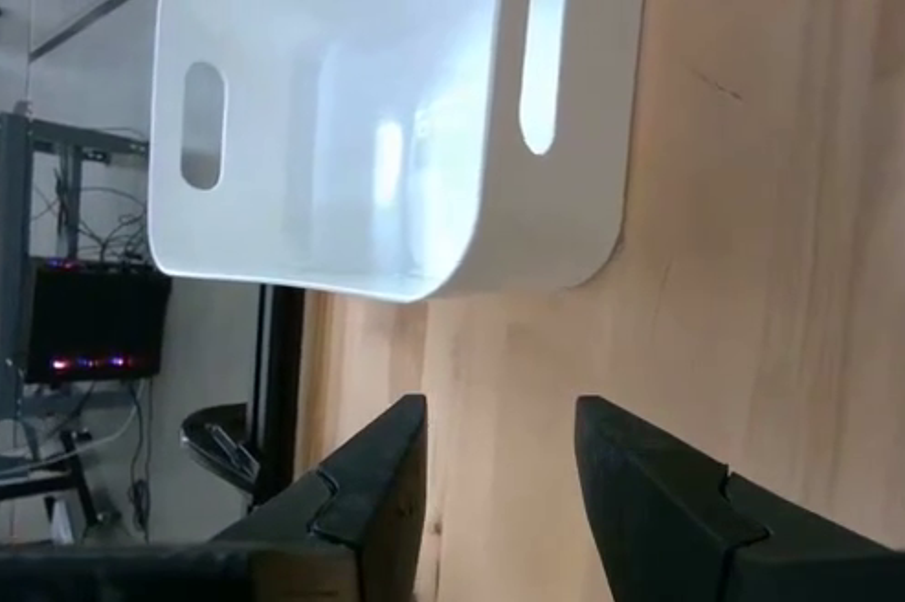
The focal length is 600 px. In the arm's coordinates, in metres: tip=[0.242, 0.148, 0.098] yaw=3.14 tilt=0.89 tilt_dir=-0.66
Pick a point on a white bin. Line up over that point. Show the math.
White bin: pixel (390, 160)
Going straight down, the gripper lands at: (715, 426)
Gap right in the picture: about -0.130 m
Gap up in the picture: about 0.119 m
Picture right, in the arm's axes = (cos(yaw), sin(yaw)) = (cos(3.14), sin(3.14)) = (-1.000, 0.002)
Picture up, in the arm's axes = (-sin(yaw), cos(yaw)) = (-0.002, -1.000)
Move = gap right * picture right + gap up * picture up = -0.130 * (-1.000, 0.002) + 0.119 * (-0.002, -1.000) = (0.130, -0.119) m
Target = tip + move = (0.242, 0.148) + (0.130, -0.119) = (0.372, 0.029) m
Distance to move = sqrt(0.130^2 + (-0.119)^2) = 0.176 m
Lined up to begin with (within 0.02 m)? 0.176 >= 0.02, so no
